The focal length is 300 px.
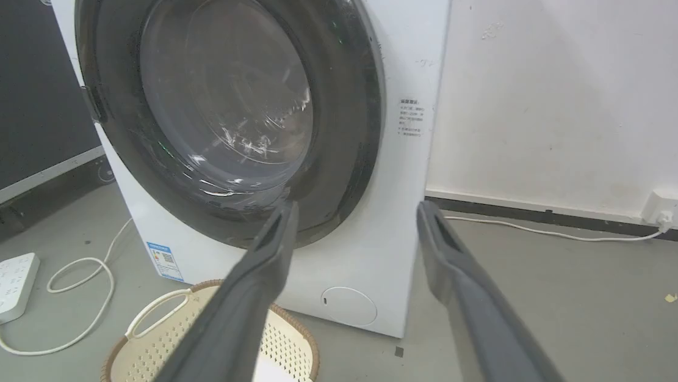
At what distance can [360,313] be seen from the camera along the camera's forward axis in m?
0.590

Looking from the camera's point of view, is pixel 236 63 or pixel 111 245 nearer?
pixel 236 63

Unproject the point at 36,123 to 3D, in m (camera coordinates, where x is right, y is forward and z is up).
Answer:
(-0.987, 0.958, 0.219)

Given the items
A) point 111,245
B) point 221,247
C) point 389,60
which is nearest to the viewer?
point 389,60

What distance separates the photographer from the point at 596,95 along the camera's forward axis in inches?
28.71

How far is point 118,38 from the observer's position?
0.442 metres

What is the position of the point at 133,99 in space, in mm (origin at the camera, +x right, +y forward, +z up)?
(-337, 493, 149)

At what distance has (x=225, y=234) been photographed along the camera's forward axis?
530mm

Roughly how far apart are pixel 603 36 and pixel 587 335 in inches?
27.29

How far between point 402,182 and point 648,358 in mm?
659

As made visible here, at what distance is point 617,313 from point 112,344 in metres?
1.133

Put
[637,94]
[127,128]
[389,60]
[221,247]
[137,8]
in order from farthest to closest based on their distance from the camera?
[637,94]
[221,247]
[127,128]
[137,8]
[389,60]

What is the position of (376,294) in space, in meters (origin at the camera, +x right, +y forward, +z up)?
(0.070, 0.548, -0.191)

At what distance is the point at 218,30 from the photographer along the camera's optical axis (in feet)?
1.426

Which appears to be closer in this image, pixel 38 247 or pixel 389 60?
pixel 389 60

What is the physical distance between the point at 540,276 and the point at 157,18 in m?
0.980

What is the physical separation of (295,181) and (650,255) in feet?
3.425

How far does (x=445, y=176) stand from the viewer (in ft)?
3.154

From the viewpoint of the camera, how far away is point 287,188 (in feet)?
1.480

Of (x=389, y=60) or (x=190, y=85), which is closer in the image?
(x=389, y=60)

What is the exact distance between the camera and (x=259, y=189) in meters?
0.517

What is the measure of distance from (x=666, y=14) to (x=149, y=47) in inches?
42.11

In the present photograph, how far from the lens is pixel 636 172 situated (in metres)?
0.792
